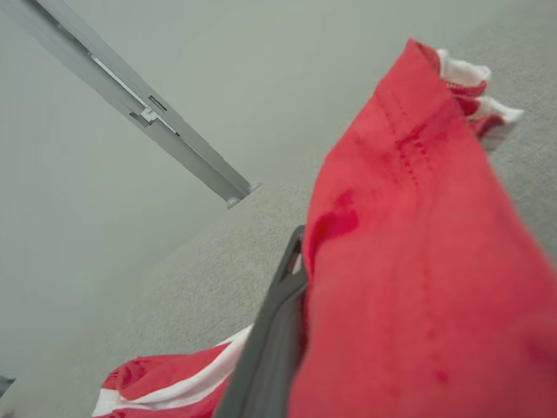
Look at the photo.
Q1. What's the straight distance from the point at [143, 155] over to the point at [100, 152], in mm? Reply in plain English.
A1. The Euclidean distance from the point at [143, 155] to the point at [100, 152] measures 79 millimetres.

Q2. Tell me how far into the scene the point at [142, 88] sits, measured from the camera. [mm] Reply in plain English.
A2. Seen from the camera, the point at [142, 88] lies at a depth of 584 millimetres.

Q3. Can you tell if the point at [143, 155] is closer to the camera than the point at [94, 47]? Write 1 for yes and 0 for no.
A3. 0

